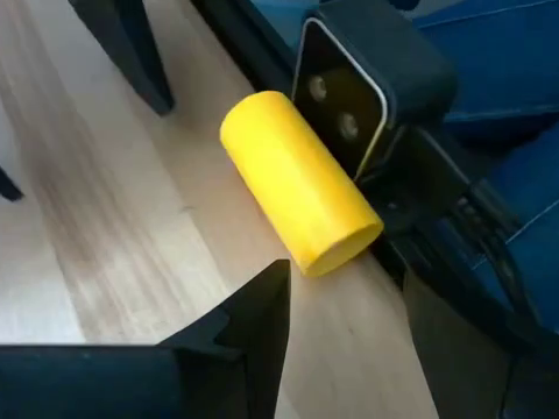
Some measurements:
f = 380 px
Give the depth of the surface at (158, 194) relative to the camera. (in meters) 0.147 meters
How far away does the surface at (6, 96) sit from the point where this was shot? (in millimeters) 170 millimeters
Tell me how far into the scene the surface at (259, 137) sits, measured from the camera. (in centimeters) 12.5 centimeters
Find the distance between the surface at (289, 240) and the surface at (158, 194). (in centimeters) 5.9 centimeters
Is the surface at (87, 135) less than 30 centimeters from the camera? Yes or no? yes
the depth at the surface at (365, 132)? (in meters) 0.110 meters
